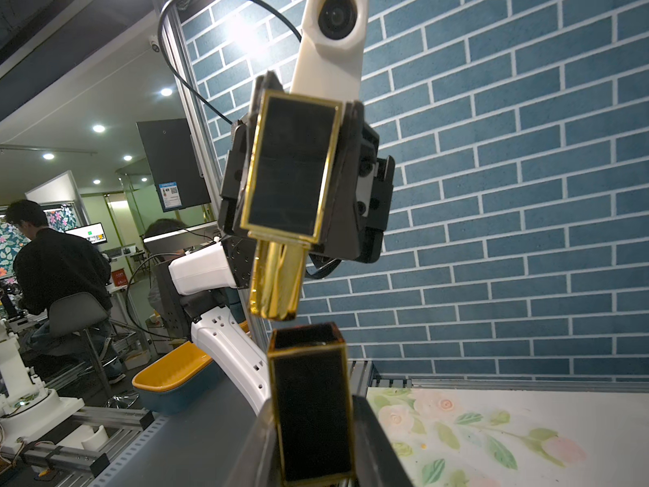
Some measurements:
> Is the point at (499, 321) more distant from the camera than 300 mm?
Yes
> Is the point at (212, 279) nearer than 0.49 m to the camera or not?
Yes
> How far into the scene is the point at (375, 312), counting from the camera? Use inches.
Depth: 25.2 in.
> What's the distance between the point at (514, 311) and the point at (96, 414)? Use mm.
It comes to 1034 mm.
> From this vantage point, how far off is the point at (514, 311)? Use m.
0.561 m.
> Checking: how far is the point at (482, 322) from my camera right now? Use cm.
About 58.3 cm.
